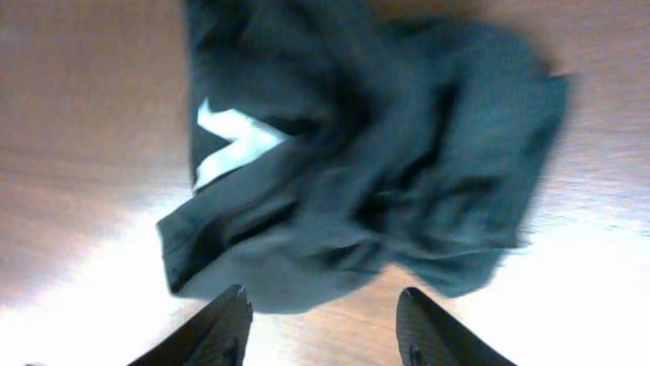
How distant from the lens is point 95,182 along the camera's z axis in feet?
1.12

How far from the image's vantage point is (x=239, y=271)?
21.7 cm

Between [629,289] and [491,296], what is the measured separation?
0.07 m

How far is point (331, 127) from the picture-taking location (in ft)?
0.65

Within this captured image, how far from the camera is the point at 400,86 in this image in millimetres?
190

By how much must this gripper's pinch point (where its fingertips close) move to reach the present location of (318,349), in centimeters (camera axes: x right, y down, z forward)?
(-0.3, 11.6, 20.1)

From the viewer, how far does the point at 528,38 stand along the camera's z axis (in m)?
0.18

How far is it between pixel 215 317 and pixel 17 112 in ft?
1.43

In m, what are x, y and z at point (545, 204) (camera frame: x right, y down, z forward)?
(0.137, 0.014, 0.200)

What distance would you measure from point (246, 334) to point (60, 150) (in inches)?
14.61

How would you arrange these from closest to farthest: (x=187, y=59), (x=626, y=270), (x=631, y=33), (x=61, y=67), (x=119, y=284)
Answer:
(x=631, y=33), (x=626, y=270), (x=187, y=59), (x=61, y=67), (x=119, y=284)

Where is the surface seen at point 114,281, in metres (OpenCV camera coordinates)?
(-0.239, 0.114, 0.376)

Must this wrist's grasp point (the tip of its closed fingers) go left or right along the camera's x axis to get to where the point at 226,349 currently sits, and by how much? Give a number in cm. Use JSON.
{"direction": "left", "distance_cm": 2.2}

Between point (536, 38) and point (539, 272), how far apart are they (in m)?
0.14

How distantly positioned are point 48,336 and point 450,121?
1.970 ft

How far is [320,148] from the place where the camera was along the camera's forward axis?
0.648 feet

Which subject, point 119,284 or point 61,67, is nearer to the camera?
point 61,67

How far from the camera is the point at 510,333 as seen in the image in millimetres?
229

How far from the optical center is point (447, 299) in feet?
0.78

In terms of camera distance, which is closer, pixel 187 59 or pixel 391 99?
pixel 391 99

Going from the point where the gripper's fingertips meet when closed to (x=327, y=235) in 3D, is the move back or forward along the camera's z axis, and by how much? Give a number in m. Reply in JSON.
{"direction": "forward", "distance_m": 0.116}

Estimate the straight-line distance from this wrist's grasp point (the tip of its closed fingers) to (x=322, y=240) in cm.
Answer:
11.9

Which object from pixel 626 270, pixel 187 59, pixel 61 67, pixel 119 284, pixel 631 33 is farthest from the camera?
pixel 119 284

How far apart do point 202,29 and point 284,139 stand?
99 mm

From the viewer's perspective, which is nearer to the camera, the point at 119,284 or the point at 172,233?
the point at 172,233

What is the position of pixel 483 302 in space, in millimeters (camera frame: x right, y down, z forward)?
(113, 84, 229)

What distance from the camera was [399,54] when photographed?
0.618ft
